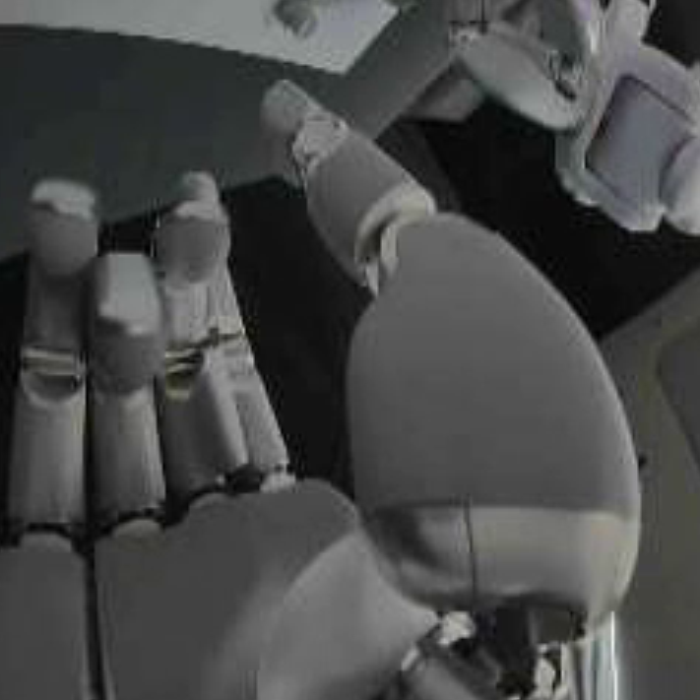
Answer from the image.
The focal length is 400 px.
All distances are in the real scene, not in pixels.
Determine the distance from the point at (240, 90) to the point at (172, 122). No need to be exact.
0.06 metres
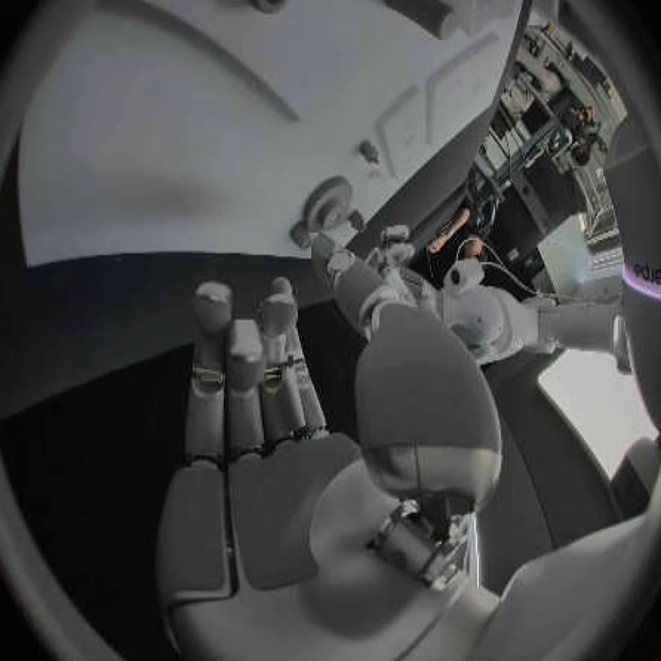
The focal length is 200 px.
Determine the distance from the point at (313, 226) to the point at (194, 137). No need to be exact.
0.14 metres
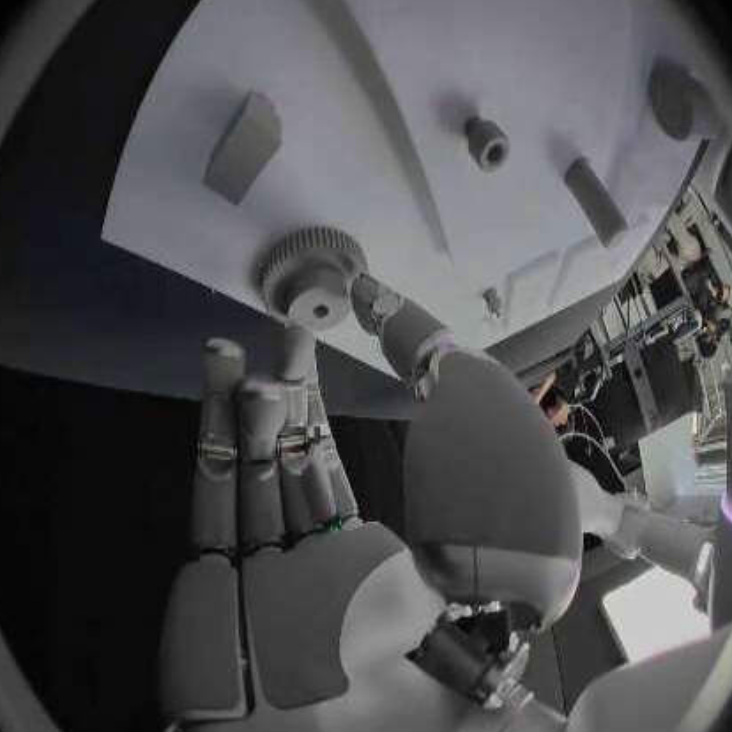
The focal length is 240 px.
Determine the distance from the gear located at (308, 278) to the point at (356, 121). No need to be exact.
0.06 metres
